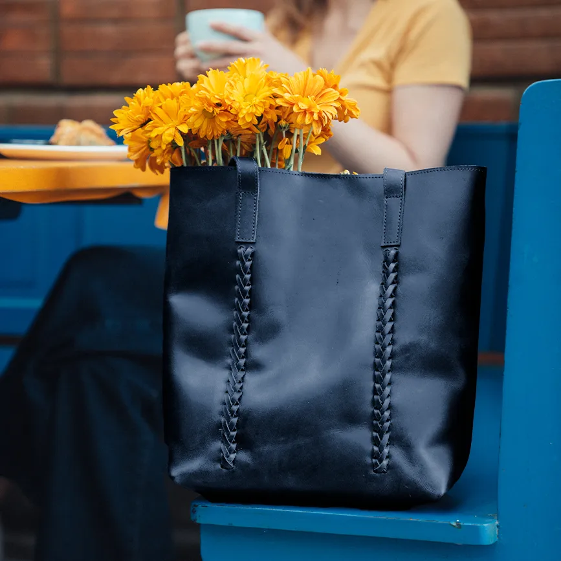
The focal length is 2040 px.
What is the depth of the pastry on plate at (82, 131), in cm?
290.7
